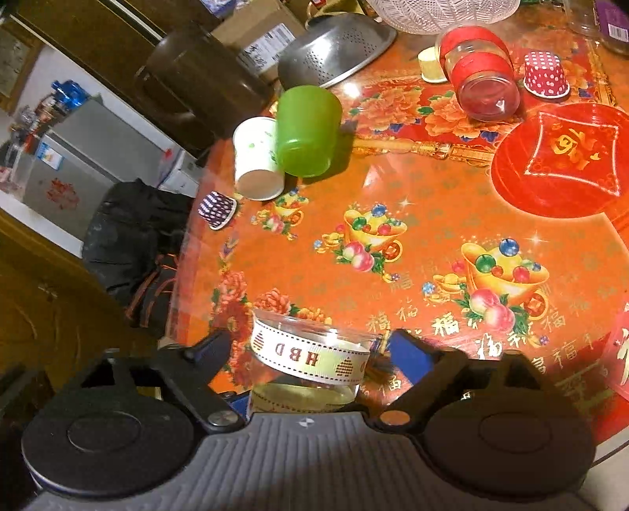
How much larger is the depth of pixel column 399, row 73 than that of pixel column 541, row 145 (inches)?

5.9

Need to know if pixel column 225, row 116 is further from the camera than pixel column 216, row 440.

Yes

Report the depth value at pixel column 351, row 111. Give it in inches.

12.8

closest to cam between pixel column 368, row 243 and pixel column 135, row 304?

pixel column 368, row 243

